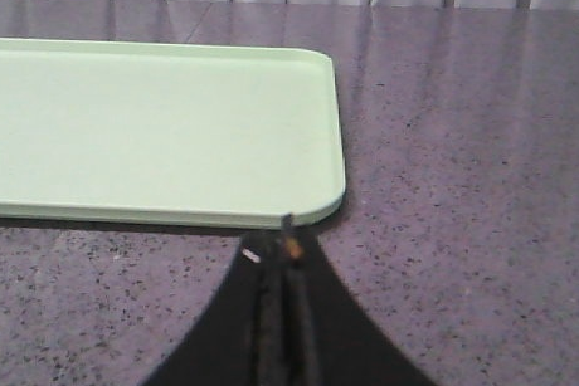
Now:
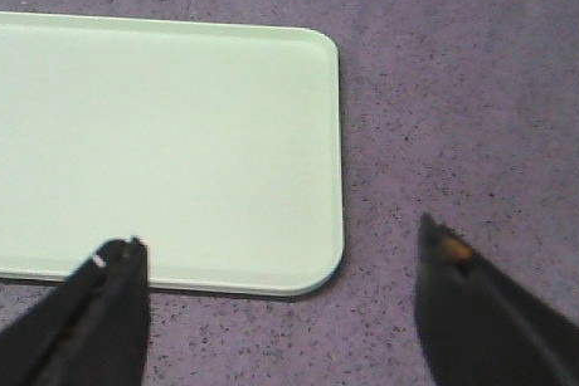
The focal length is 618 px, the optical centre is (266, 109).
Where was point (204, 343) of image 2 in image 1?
[187, 271]
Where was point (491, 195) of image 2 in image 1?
[505, 163]
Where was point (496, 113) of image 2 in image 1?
[501, 109]
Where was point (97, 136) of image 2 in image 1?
[81, 120]
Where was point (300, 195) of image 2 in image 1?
[297, 160]
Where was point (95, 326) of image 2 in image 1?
on the gripper
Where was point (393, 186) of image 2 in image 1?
[398, 156]
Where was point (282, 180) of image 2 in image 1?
[277, 150]
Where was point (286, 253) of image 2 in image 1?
[282, 200]
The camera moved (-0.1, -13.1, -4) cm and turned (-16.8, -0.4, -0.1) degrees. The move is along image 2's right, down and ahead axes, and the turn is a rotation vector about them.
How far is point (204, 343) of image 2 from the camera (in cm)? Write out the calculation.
Same point in image 1: (187, 271)
Lens distortion: small
Without the rotation = (187, 271) rotated by (16.8, 0.4, 0.1) degrees = (194, 86)
Parallax in y = 86 − 343 = -257 px
Pixels from centre = 86 − 109 = -23 px
Depth = (focal length × move down − pixels from centre × move ahead) / parallax = (618 × (-13.1) − (-23) × (-4)) / (-257) = (-8095.8 − 92) / (-257) = -8187.8 / (-257) = 31.9 cm
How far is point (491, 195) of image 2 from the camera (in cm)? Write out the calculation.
Same point in image 1: (505, 163)
Lens distortion: small
Without the rotation = (505, 163) rotated by (16.8, 0.4, 0.1) degrees = (514, -20)
Parallax in y = -20 − 195 = -215 px
Pixels from centre = -20 − 109 = -129 px
Depth = (focal length × move down − pixels from centre × move ahead) / parallax = (618 × (-13.1) − (-129) × (-4)) / (-215) = (-8095.8 − 516) / (-215) = -8611.8 / (-215) = 40.1 cm
